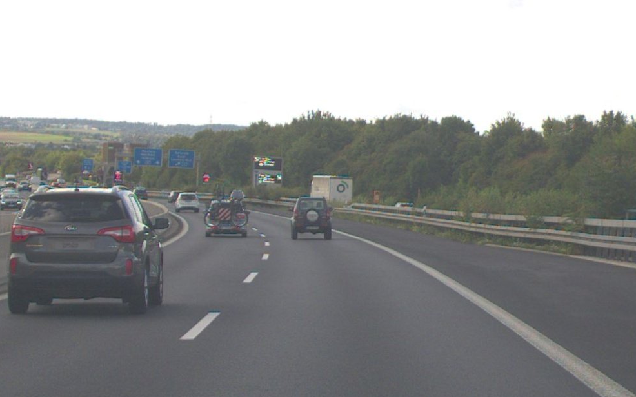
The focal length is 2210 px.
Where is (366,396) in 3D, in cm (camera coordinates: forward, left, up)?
(1731, -38, -154)

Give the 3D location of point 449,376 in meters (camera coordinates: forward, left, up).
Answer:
(19.06, -1.14, -1.53)

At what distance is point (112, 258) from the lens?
2781 centimetres

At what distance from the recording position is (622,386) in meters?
18.3

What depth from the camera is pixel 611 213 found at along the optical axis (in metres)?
63.5

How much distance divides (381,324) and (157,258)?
3.70 meters

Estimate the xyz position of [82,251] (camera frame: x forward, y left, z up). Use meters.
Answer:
(27.80, 2.96, -0.67)

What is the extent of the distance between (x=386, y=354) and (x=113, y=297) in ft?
24.9

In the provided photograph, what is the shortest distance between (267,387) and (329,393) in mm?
912

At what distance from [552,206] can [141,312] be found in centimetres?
4341

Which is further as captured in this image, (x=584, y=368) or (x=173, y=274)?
(x=173, y=274)

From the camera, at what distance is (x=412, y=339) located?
24.0m

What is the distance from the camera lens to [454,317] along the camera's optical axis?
28341 mm

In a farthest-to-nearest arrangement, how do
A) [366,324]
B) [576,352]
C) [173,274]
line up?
[173,274] > [366,324] > [576,352]

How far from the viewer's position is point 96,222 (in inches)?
1096

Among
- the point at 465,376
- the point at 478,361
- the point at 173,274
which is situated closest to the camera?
the point at 465,376

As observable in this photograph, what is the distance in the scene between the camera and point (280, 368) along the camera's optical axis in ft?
65.5

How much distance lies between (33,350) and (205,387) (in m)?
4.71

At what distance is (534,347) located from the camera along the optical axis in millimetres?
22971

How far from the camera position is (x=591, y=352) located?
72.9 ft

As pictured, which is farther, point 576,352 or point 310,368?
point 576,352

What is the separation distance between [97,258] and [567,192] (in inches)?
1758
